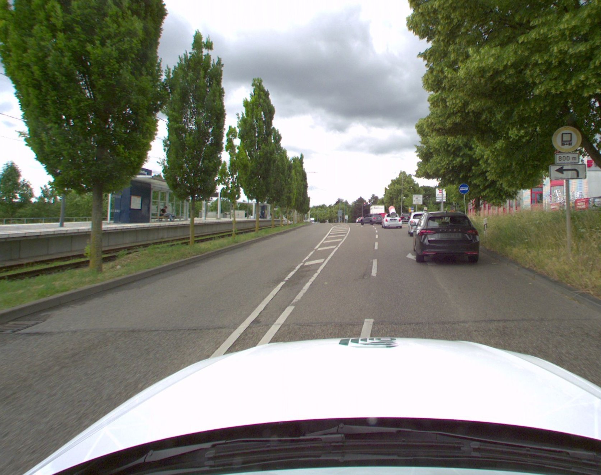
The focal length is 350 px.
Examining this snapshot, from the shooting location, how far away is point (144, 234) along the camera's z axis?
23.3 metres

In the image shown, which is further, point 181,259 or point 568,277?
point 181,259

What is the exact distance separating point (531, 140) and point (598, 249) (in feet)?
14.3

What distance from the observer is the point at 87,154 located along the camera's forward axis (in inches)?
362

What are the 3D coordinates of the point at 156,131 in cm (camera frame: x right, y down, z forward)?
(-380, -288, 1015)

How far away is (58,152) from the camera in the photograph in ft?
30.1

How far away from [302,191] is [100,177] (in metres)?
38.9

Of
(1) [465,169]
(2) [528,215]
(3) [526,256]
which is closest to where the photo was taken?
(3) [526,256]

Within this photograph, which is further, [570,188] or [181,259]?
[570,188]

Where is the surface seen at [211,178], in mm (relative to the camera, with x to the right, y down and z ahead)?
(-3470, -2397, 14960)

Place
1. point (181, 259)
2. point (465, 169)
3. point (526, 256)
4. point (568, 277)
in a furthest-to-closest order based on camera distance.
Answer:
point (465, 169)
point (181, 259)
point (526, 256)
point (568, 277)

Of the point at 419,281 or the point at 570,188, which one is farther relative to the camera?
the point at 570,188

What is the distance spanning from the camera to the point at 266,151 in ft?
80.5

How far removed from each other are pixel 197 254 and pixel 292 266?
13.2ft

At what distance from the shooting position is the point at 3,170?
32.6m

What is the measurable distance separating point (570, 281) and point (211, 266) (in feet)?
29.0

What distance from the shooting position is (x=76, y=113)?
864 centimetres

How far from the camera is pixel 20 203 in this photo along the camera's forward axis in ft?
107

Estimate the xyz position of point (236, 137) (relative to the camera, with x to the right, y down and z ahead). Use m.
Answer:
(-3.55, -5.79, 20.92)

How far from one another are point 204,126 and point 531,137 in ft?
39.9

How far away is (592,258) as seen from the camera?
5721 millimetres

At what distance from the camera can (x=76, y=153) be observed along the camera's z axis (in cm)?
916

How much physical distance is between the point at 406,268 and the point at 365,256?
8.48 ft
